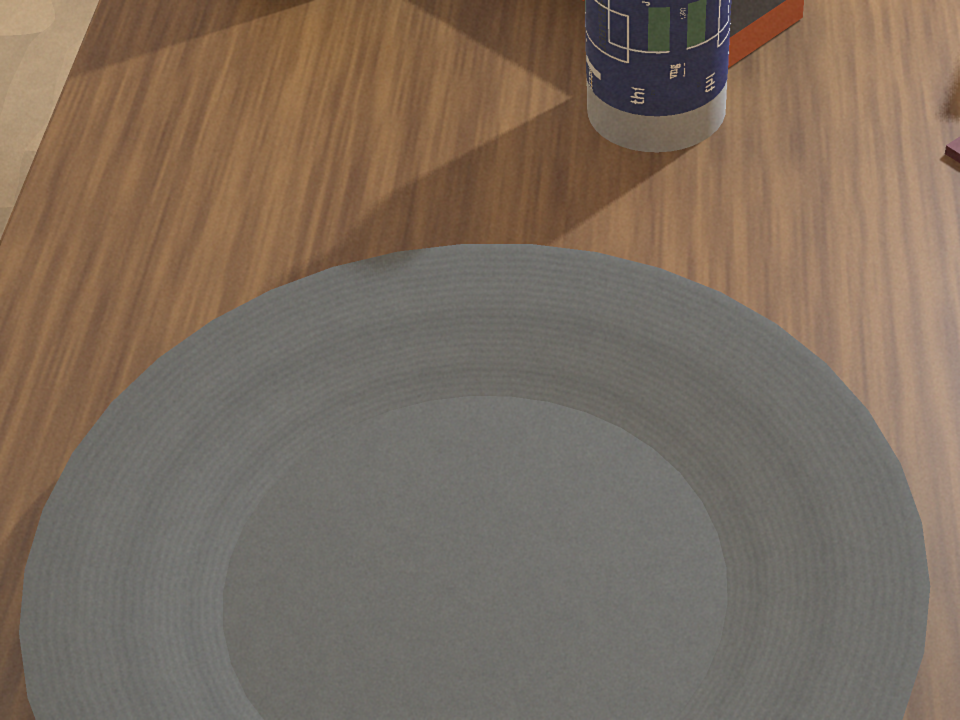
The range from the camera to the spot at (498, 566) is 0.47 meters.
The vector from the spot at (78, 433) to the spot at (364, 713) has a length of 0.13 meters.
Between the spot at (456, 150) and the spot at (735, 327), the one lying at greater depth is the spot at (456, 150).
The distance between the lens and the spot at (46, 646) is 0.45 meters.
